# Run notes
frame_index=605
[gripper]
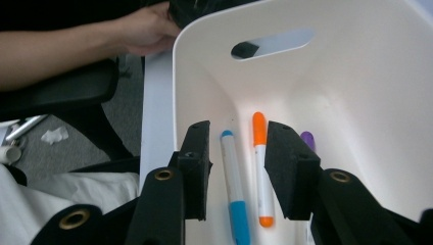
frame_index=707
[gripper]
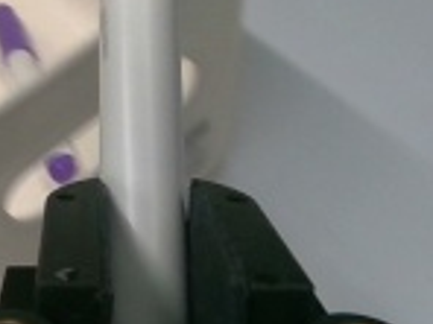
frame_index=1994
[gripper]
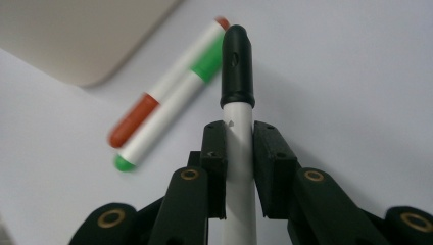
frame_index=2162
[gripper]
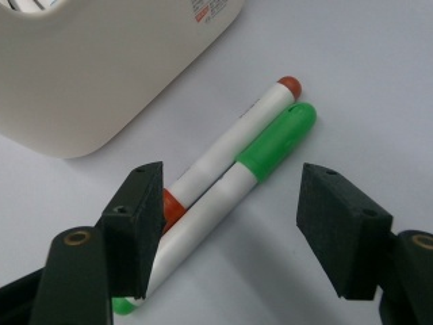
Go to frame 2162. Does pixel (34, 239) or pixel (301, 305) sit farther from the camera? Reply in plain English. I think pixel (34, 239).
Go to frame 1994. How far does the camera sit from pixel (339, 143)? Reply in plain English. Roughly 0.141 m.
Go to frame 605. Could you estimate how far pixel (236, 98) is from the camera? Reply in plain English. Estimated at 0.288 m.
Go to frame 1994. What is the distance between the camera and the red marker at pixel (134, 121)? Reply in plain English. It's roughly 0.161 m from the lens.
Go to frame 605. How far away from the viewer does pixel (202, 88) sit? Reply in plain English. 0.229 m.
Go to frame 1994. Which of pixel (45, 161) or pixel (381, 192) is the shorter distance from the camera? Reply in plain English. Pixel (381, 192) sits closer.
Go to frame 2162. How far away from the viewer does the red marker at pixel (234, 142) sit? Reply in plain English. Roughly 0.144 m from the viewpoint.
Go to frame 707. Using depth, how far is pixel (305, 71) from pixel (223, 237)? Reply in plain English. 0.275 m or so.
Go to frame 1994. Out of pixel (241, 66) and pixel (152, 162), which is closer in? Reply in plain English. I'd say pixel (241, 66).
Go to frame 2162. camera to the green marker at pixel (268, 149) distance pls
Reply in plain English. The green marker at pixel (268, 149) sits about 0.140 m away.
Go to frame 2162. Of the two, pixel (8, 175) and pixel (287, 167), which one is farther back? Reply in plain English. Pixel (8, 175) is farther.
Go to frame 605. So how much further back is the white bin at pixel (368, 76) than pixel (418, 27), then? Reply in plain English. Around 0.060 m deeper.
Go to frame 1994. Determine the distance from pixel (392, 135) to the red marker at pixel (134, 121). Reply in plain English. Best guess: 0.171 m.
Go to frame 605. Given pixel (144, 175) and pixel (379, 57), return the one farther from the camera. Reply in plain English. Farther: pixel (144, 175)
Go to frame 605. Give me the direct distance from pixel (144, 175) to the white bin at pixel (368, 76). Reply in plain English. Estimated: 0.277 m.
